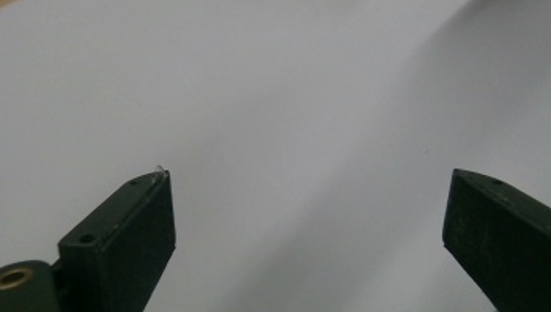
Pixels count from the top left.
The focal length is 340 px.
Query: I'd like to know how much farther point (543, 78) is than point (44, 274) from where the camera is.
Result: 14.3 centimetres
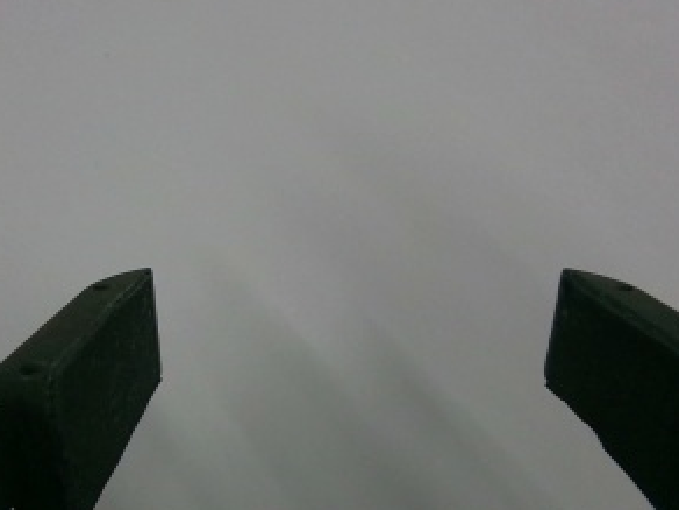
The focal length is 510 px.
Query: I'd like to know how much farther point (601, 64) is than point (175, 94) from where the camera is.
Result: 5.0 centimetres
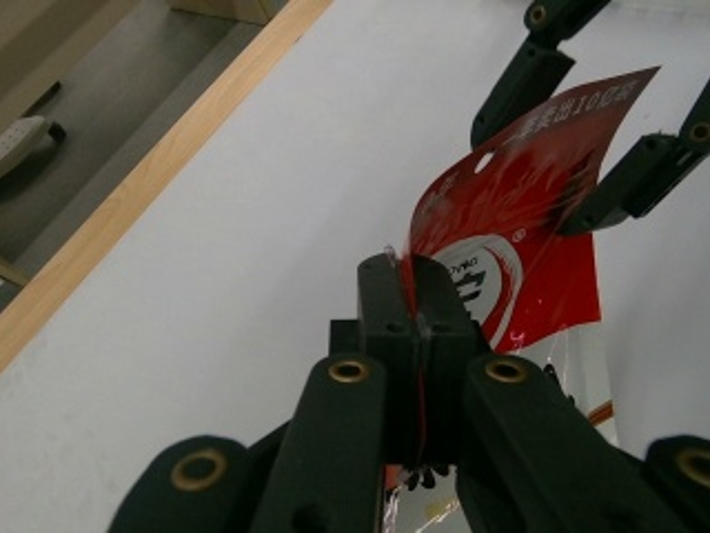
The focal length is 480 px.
Query: I'd like to know how much farther point (112, 223) is than point (666, 294) from where the camera is.
Result: 20.0 centimetres
